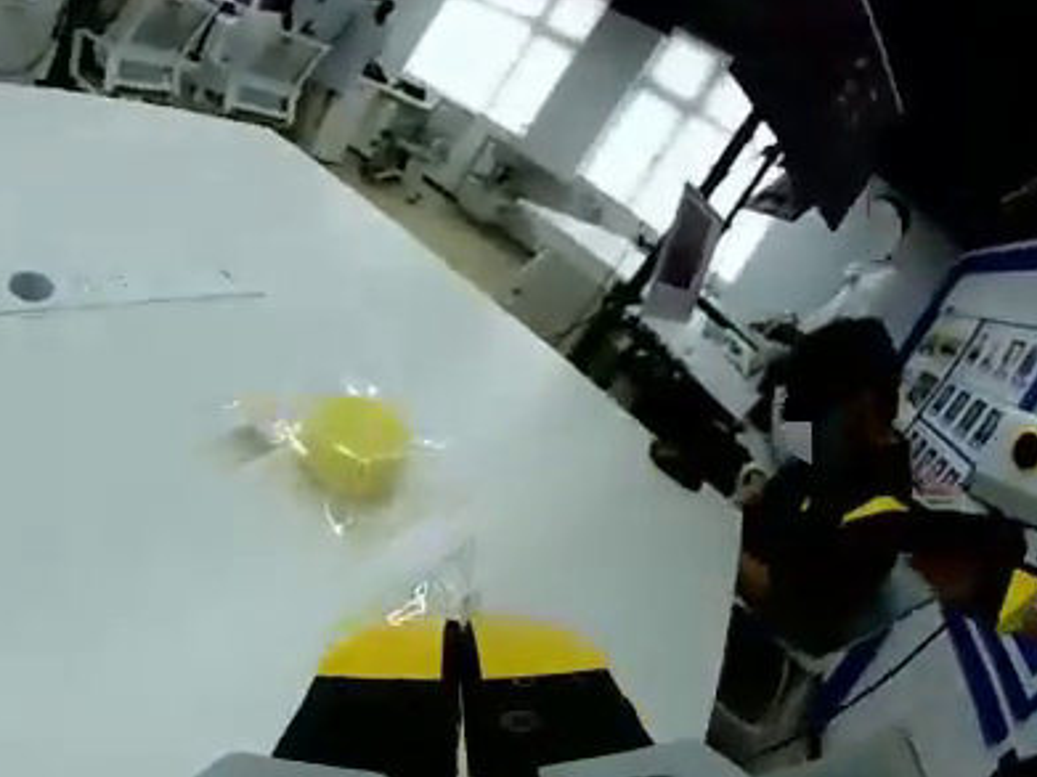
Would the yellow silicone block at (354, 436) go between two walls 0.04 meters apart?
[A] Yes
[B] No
[B] No

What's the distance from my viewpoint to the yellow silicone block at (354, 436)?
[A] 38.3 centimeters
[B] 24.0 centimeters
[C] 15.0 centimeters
[A] 38.3 centimeters

